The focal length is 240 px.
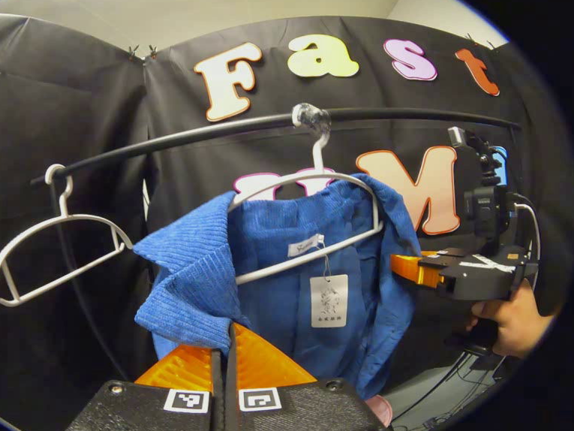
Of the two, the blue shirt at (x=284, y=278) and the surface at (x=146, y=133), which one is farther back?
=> surface at (x=146, y=133)
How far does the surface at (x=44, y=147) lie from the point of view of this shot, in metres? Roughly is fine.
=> 0.33
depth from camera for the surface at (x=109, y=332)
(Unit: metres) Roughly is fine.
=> 0.56
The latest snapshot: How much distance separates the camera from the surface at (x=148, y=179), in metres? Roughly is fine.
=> 0.76
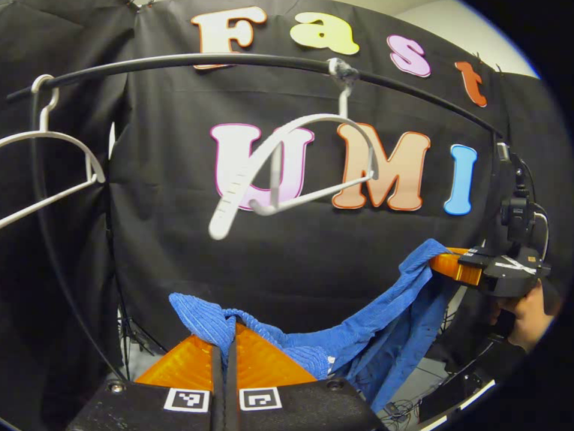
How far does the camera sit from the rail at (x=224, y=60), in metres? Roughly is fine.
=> 0.20
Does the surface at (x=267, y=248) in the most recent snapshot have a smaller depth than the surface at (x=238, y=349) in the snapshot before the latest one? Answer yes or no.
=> No
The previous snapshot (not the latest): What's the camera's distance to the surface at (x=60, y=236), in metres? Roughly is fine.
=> 0.23
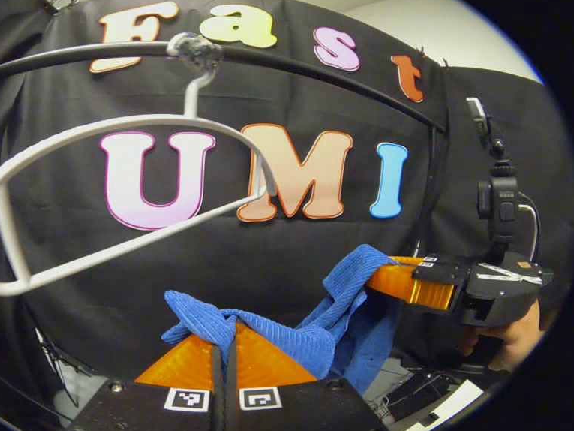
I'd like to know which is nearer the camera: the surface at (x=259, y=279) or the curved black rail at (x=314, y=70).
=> curved black rail at (x=314, y=70)
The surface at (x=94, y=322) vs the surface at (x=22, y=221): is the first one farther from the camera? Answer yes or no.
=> Yes
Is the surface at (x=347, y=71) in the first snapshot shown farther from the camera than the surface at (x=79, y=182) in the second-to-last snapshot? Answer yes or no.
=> Yes
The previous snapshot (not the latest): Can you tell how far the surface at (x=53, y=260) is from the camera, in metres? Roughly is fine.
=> 0.20
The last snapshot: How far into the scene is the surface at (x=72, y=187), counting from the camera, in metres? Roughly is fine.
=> 0.47
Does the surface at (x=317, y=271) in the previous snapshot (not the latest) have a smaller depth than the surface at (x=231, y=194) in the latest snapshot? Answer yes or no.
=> No
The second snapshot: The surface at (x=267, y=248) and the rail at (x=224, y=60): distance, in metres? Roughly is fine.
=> 0.67
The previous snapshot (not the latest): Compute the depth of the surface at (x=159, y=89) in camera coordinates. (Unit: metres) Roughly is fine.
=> 0.63
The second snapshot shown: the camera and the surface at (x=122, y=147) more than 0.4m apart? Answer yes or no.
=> Yes
